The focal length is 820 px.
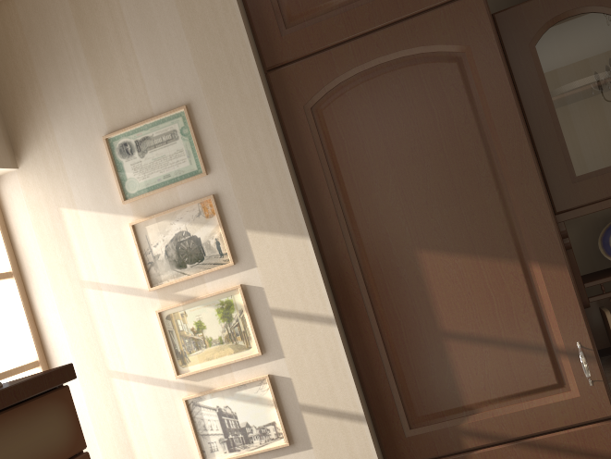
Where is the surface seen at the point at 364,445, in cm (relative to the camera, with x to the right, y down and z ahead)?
(16, 57, 215)

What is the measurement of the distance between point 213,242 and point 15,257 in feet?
2.05

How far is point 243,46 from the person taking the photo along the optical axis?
86.3 inches

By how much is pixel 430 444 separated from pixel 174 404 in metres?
0.72

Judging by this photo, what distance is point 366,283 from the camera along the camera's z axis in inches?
85.7

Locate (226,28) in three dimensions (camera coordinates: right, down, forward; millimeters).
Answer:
(-210, -538, 2203)

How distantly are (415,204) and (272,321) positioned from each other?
0.50 metres

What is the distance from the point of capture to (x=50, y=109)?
2.36 m

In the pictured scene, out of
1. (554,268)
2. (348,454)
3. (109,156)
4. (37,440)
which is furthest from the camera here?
(109,156)

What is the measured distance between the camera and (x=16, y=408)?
53.2 inches

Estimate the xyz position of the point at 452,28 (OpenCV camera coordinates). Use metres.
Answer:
(0.37, -0.51, 2.07)

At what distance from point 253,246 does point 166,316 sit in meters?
0.33

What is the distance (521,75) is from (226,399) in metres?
1.23

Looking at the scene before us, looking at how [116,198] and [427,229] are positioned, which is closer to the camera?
[427,229]

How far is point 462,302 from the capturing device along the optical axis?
2103mm

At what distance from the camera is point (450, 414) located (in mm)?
2130

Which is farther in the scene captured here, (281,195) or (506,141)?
(281,195)

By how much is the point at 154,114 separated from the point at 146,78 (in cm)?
10

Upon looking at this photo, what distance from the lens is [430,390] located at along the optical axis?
7.01 feet

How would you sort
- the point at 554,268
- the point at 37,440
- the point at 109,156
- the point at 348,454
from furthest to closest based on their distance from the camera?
the point at 109,156, the point at 348,454, the point at 554,268, the point at 37,440

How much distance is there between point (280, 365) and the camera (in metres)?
2.21

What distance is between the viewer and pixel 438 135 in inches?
82.7

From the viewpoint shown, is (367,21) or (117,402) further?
(117,402)
